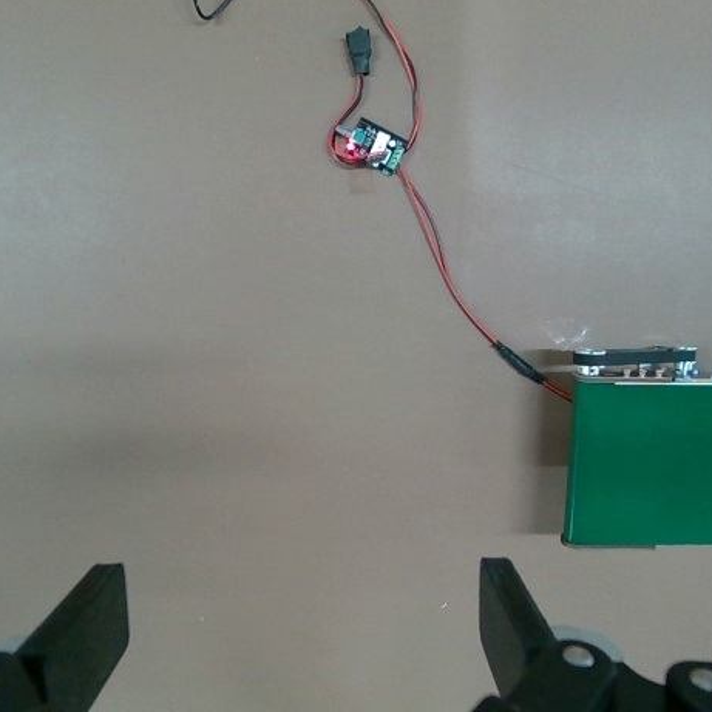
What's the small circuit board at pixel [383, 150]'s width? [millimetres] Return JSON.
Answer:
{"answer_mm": 33}
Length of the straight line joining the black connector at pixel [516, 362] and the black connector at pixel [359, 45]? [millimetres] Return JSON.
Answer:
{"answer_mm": 324}
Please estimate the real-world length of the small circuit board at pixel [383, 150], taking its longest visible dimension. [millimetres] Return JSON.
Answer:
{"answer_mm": 54}
